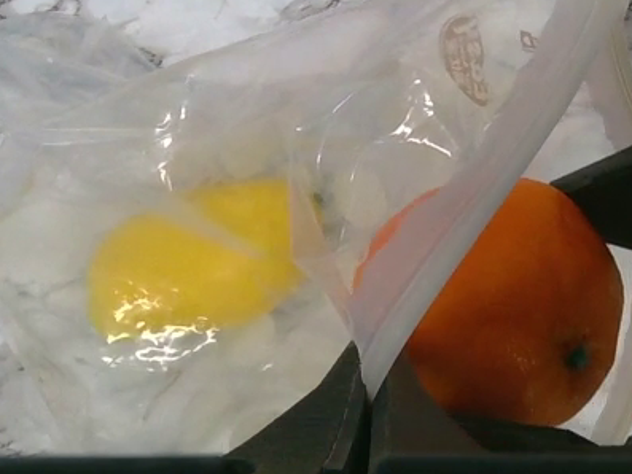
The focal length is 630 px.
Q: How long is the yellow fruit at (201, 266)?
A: Approx. 10.2 centimeters
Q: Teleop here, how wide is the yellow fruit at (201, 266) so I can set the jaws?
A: Approx. 6.7 centimeters
